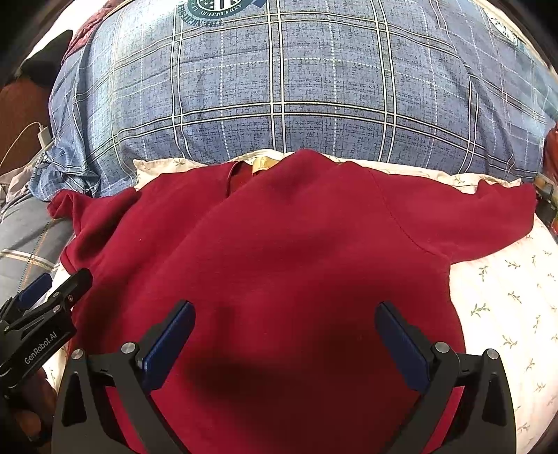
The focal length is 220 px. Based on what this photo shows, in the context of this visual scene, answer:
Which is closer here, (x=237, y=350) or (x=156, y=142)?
(x=237, y=350)

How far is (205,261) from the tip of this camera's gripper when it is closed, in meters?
0.06

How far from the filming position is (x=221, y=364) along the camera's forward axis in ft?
0.34

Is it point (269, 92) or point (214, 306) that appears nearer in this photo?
point (214, 306)

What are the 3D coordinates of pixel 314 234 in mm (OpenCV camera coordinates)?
(23, -1, 149)

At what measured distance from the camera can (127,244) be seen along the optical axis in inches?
6.55

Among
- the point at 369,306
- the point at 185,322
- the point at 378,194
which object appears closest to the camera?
the point at 185,322

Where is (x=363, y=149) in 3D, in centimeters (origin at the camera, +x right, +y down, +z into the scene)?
(11.5, -12.0, 26.3)

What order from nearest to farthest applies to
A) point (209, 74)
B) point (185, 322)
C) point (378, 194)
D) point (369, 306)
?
point (185, 322) → point (369, 306) → point (378, 194) → point (209, 74)

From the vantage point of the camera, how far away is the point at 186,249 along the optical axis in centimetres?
14.4

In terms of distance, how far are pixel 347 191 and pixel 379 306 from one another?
4.28 inches

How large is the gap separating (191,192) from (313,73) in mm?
214

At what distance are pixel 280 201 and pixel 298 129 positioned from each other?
0.14 metres

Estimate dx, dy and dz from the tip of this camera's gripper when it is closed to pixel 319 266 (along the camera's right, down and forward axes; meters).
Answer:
(0.024, -0.017, 0.008)

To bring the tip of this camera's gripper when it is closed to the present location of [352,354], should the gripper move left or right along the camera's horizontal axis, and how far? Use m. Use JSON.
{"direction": "right", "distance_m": 0.039}

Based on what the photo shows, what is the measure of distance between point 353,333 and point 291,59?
306mm

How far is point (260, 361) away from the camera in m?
0.10

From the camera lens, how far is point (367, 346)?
0.340ft

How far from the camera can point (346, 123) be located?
0.24 metres

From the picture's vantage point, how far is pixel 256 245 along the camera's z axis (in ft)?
0.47

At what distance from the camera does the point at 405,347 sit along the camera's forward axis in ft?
0.23

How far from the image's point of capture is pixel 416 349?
0.06 m

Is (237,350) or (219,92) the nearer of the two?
(237,350)

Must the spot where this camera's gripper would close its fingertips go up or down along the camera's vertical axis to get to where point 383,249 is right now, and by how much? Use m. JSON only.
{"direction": "up", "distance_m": 0.027}

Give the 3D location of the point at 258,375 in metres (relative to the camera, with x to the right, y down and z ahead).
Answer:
(-0.013, 0.077, 0.099)

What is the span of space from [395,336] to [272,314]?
71 mm
